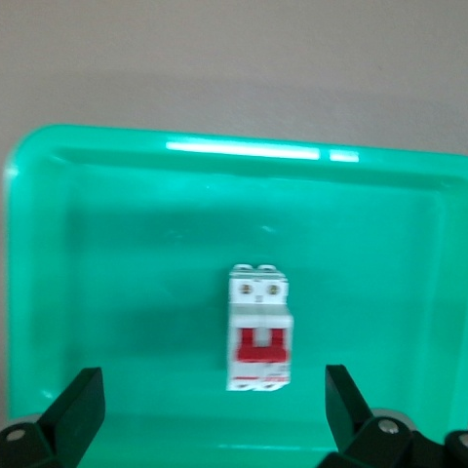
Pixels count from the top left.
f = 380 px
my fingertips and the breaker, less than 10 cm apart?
Yes.
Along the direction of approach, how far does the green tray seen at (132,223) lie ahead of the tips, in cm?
11.9
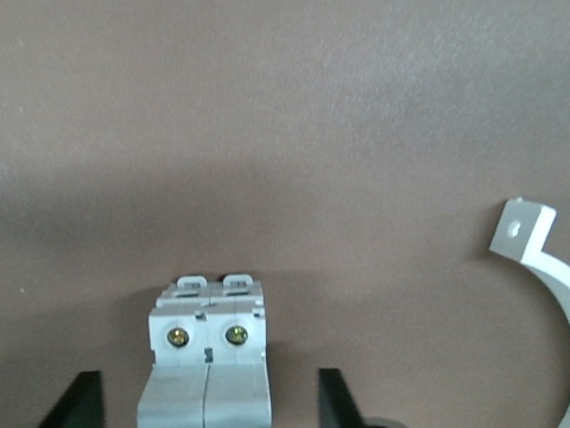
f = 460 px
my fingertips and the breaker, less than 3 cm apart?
No.
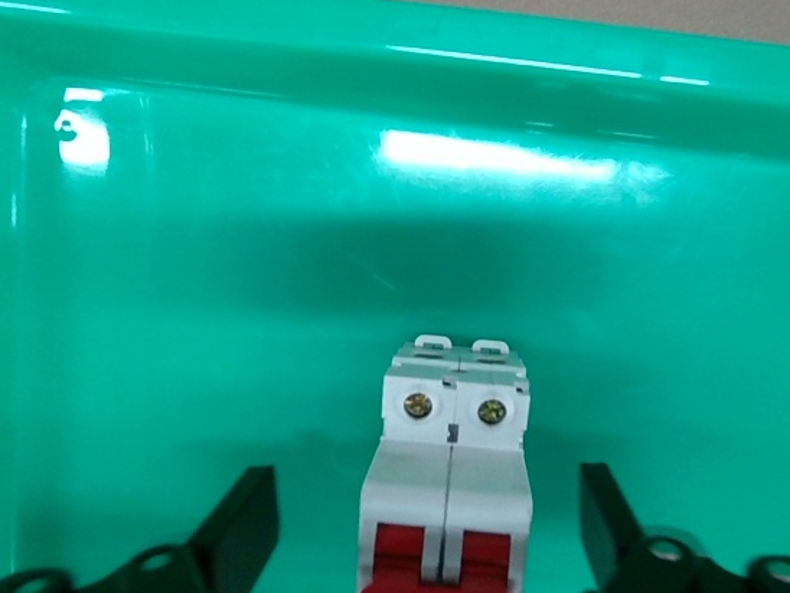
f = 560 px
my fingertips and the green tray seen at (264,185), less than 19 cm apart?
Yes.
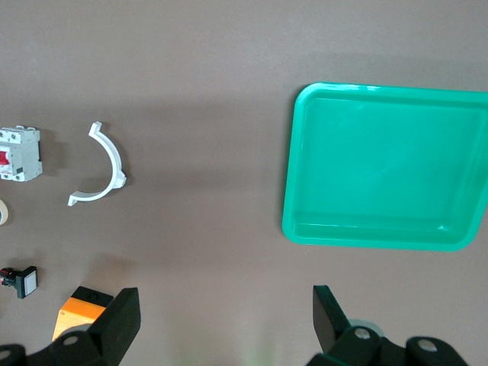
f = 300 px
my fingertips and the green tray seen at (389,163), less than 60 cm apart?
Yes.
